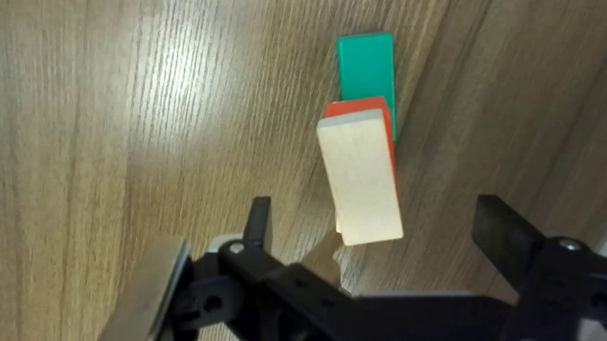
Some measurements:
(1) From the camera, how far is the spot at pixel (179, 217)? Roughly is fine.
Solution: 0.29 metres.
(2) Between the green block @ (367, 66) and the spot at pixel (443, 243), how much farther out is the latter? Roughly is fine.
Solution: 0.08 metres.
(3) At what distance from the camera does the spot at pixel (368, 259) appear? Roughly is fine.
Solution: 0.30 metres.
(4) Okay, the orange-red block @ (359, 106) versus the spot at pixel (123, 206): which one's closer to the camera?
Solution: The orange-red block @ (359, 106).
